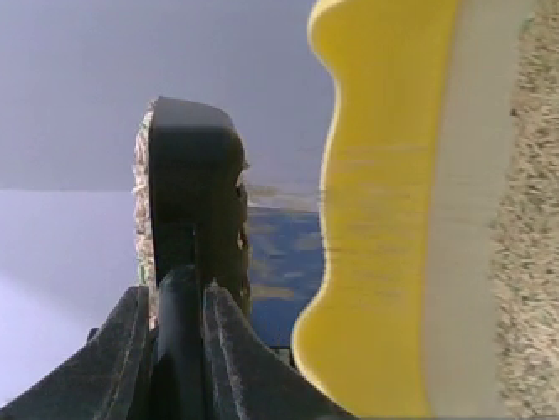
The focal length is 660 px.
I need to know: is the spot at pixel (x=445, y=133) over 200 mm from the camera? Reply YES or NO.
YES
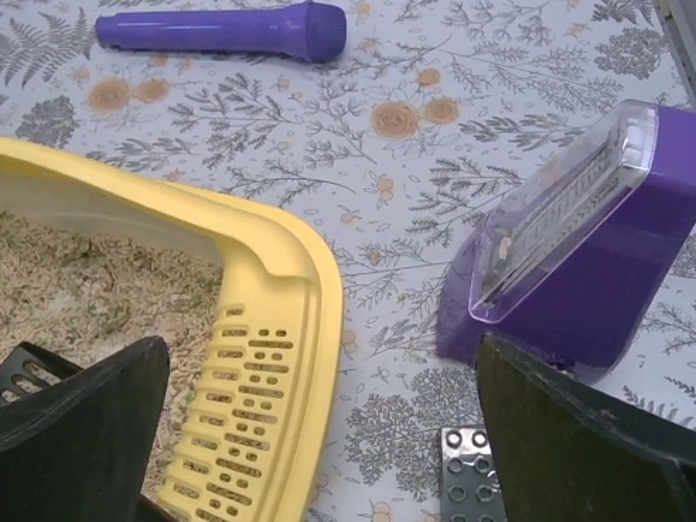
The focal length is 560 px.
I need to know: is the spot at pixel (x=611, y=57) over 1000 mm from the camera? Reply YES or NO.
NO
